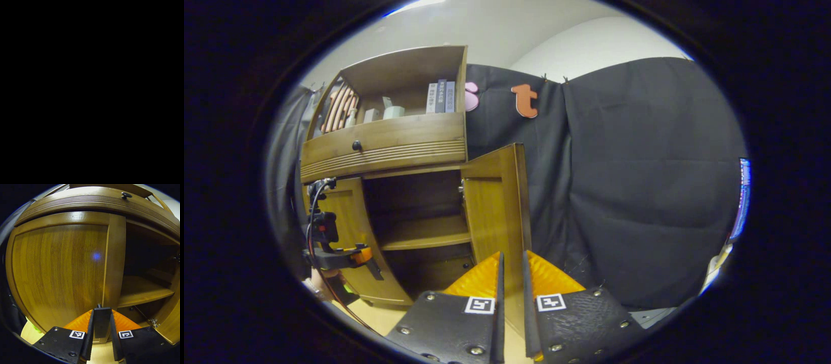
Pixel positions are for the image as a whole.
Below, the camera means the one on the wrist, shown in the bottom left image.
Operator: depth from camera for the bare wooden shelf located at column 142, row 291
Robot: From the lens, the bare wooden shelf located at column 142, row 291 is about 218 millimeters away.
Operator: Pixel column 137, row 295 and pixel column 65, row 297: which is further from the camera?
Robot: Comparing pixel column 137, row 295 with pixel column 65, row 297, the object at greater depth is pixel column 137, row 295.
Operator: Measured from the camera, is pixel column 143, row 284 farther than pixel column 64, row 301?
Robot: Yes
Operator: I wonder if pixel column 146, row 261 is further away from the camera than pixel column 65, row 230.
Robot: Yes
